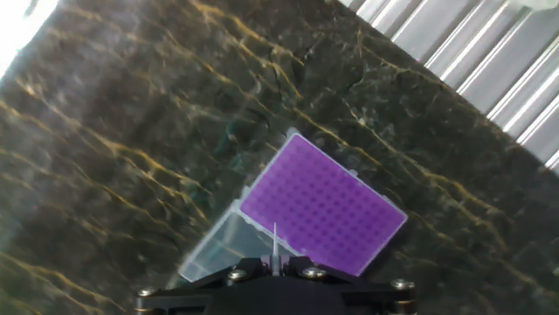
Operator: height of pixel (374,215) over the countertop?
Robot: 4.4 centimeters
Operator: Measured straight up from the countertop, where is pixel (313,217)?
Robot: 4.4 centimeters
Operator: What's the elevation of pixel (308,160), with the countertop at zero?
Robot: 4.5 centimeters
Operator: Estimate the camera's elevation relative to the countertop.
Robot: 35.8 centimeters
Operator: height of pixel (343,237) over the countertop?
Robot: 4.4 centimeters
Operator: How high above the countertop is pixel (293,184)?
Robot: 4.4 centimeters
